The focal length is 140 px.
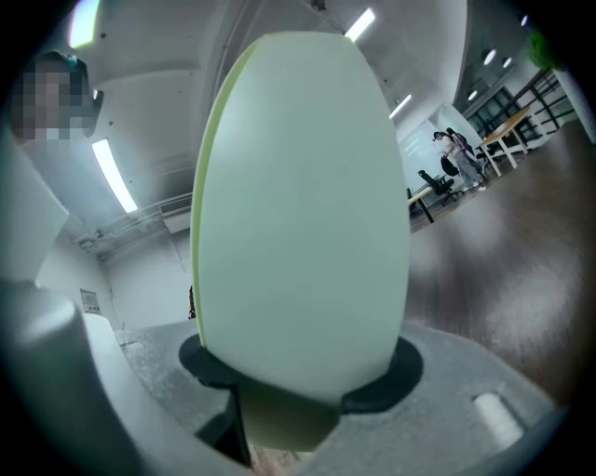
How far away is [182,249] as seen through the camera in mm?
2596

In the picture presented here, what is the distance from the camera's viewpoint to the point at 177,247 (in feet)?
8.34

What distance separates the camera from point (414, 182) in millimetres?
3744

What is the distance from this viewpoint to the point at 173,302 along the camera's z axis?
2.11m

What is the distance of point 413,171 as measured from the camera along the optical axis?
144.74 inches

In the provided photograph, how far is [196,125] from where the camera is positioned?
1.56 meters

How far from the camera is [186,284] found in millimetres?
2379

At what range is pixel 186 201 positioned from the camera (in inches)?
88.15

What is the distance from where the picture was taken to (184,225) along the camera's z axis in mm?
2559
